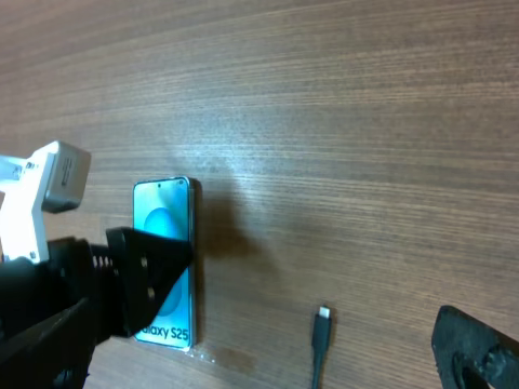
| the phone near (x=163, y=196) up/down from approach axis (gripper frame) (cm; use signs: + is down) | 6.1 |
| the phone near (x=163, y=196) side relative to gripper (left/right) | left |
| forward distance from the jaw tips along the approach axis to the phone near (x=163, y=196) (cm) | 21.2 |
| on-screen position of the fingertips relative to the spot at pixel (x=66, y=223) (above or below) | below |
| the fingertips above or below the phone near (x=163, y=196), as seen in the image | below |
